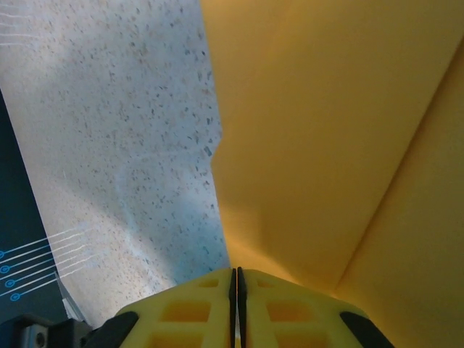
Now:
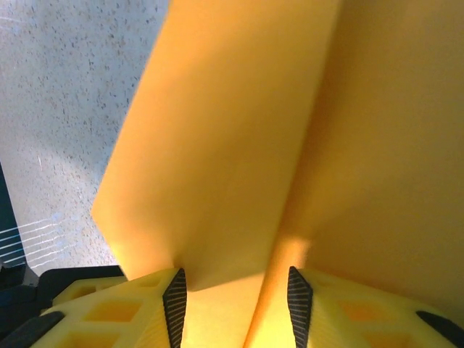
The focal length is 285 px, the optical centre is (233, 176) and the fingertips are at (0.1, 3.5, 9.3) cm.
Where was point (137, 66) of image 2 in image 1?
[162, 74]
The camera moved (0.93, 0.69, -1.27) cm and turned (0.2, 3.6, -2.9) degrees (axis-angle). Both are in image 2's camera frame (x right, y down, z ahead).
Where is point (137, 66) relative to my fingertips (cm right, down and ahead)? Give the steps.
In image 1: (162, 74)
Lens distortion: small
Corrected for the turn = (162, 74) rotated by (-0.2, -3.6, 2.9) degrees = (148, 69)
Shift in x = 148 - 137 = 11 px
Pixels from centre = 148 - 233 = -85 px
Depth = (focal length · move right - pixels from centre · move ahead) / shift = (285 · 0.93 - (-85) · (-1.27)) / 11 = (265.05 - 107.95) / 11 = 157.1 / 11 = 14.3 cm
Right of the camera = (x - centre x) · depth / focal length = (137 - 233) · 14.3 / 285 = -4.8 cm
Down from the camera = (y - centre y) · depth / focal length = (66 - 176) · 14.3 / 285 = -5.5 cm
Offset = (right, down, depth) - fingertips = (-4.8, -5.5, 14.3) - (0.1, 3.5, 9.3) = (-4.9, -9.0, 5.0) cm
Would the fingertips close on that exact spot? no
